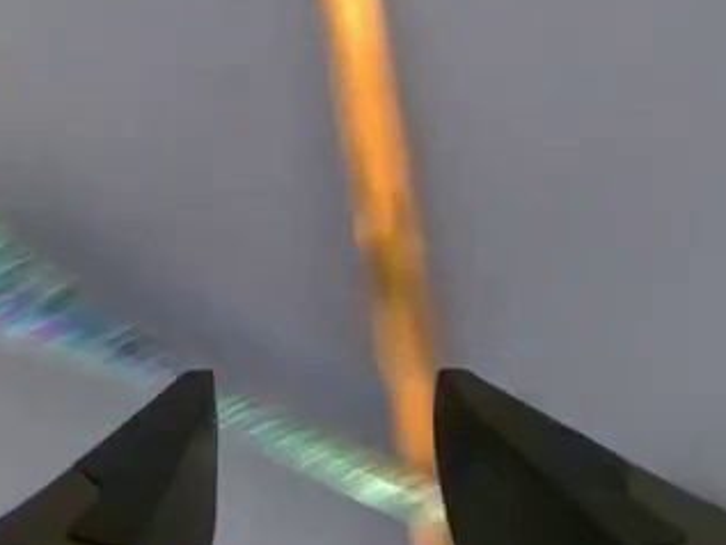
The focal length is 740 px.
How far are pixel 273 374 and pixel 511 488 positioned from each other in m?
0.069

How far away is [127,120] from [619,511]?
0.104m

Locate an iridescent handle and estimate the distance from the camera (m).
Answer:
[90,328], 0.137 m

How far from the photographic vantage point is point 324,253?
0.457 ft

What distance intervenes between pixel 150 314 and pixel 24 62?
5.3 cm

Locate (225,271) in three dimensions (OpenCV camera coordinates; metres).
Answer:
(-0.026, 0.000, 0.139)

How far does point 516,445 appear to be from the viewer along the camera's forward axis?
82 millimetres

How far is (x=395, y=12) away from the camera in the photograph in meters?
0.132

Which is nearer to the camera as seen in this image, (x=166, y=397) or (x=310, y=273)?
(x=166, y=397)

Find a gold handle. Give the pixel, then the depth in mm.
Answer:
(369, 133), 132 mm

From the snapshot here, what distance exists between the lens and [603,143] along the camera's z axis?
138 mm

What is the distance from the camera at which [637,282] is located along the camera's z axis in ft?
0.471

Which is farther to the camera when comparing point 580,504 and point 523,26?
point 523,26

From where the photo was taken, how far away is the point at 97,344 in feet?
0.455

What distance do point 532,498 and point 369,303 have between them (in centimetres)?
6.8

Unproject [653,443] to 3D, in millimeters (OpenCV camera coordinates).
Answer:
(54, 33, 150)

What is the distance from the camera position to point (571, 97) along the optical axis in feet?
0.447

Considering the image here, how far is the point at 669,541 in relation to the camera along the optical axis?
2.53 inches
